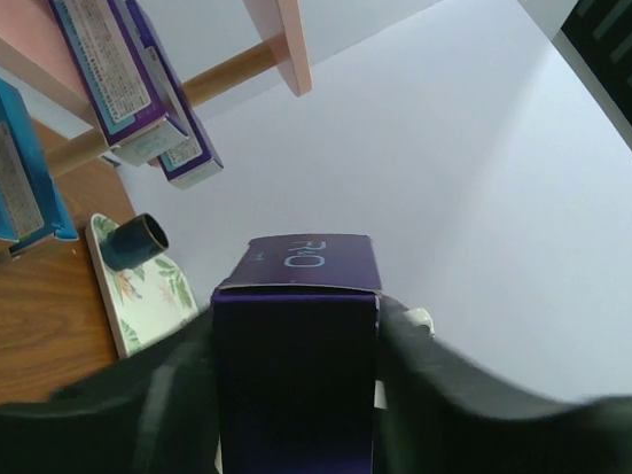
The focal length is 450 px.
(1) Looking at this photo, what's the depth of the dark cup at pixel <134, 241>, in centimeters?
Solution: I'd estimate 63.4 centimeters.
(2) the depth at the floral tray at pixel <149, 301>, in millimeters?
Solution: Depth: 718 millimeters.
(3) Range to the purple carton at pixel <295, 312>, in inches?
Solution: Somewhere near 4.1 inches.
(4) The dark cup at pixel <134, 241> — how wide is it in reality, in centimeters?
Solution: Something like 6.2 centimeters.
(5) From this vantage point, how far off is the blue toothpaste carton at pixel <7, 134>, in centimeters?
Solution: Close to 43.5 centimeters.
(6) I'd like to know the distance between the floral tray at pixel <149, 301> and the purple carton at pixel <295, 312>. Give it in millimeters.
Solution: Roughly 681 millimeters.
